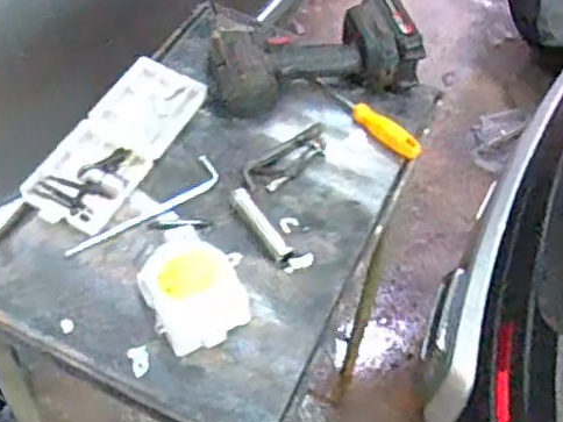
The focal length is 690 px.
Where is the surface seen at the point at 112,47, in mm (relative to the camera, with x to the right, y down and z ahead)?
(-364, -352, 1487)

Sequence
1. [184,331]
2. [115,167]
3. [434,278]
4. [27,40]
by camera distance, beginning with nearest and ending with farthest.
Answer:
1. [184,331]
2. [115,167]
3. [27,40]
4. [434,278]

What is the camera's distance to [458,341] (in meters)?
1.267

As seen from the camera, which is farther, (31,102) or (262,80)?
(31,102)

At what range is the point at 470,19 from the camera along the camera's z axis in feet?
7.343

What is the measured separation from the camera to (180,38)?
838mm

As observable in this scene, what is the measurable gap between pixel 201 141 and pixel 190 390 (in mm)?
281

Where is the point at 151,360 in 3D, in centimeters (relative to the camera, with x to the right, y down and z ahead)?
(-11.2, 13.0, 60.0)

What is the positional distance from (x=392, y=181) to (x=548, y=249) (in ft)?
1.813

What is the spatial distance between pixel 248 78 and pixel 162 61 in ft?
0.454

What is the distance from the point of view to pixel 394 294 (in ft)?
5.521

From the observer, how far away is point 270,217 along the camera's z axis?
0.692 m

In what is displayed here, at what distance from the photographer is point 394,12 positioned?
0.786 metres

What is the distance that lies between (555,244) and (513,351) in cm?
19.4

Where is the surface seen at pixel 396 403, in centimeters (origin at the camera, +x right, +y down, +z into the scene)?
(25.4, 42.9, 153.6)

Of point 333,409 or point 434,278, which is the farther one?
point 434,278

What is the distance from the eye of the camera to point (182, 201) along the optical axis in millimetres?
705

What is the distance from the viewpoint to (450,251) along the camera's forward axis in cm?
170.1

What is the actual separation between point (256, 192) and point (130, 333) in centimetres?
19.1

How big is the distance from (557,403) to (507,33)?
141.3 centimetres

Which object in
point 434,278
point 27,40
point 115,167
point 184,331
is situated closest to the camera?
point 184,331

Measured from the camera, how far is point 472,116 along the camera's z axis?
193.8cm
